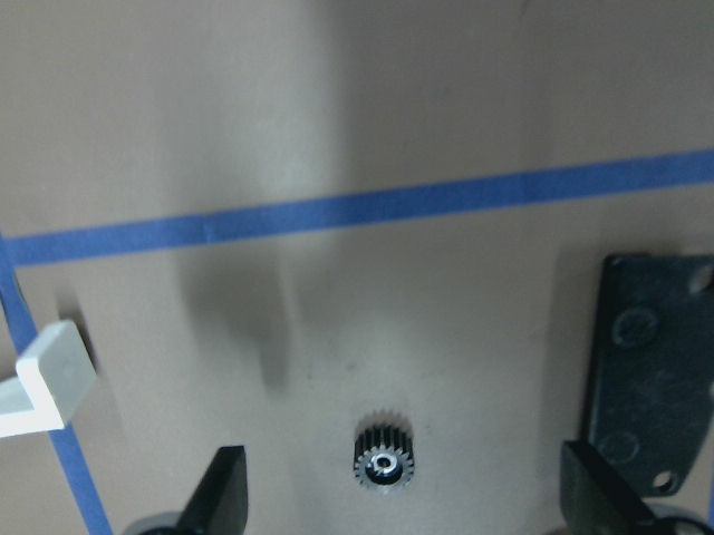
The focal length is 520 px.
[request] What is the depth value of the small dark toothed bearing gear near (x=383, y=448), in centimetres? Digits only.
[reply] 17.9
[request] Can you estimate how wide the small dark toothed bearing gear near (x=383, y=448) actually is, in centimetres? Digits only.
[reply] 2.1
